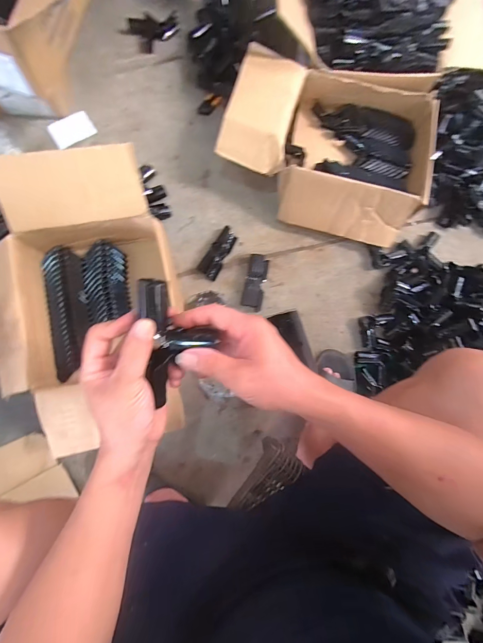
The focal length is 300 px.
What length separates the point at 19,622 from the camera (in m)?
0.262

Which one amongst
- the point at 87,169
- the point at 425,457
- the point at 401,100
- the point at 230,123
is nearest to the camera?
the point at 425,457

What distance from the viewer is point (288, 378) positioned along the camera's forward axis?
0.281m

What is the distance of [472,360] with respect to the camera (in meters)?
0.362

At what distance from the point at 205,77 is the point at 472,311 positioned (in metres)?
0.879

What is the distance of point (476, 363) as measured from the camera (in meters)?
0.360

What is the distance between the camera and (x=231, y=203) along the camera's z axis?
78.8 cm

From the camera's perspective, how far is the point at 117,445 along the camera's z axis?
283mm

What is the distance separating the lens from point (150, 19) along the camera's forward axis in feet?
2.692

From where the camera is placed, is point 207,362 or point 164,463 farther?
point 164,463

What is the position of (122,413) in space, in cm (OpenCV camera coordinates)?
(-11.0, 8.5, 27.9)

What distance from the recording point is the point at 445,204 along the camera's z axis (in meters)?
0.839

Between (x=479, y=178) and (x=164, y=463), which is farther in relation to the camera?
(x=479, y=178)

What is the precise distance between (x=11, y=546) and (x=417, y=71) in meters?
1.217

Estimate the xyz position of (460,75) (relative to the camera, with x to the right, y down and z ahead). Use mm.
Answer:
(603, -678, 830)

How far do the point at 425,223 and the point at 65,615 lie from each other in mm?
1028

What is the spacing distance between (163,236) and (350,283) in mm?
480

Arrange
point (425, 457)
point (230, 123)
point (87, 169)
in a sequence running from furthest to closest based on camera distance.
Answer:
point (230, 123) > point (87, 169) > point (425, 457)

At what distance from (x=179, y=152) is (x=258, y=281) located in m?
0.409

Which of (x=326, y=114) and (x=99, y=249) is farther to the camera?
(x=326, y=114)

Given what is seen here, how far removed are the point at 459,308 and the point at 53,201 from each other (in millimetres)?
917

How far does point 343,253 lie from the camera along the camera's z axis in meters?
0.780

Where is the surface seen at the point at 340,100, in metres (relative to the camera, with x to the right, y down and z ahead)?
(0.250, -0.560, 0.762)
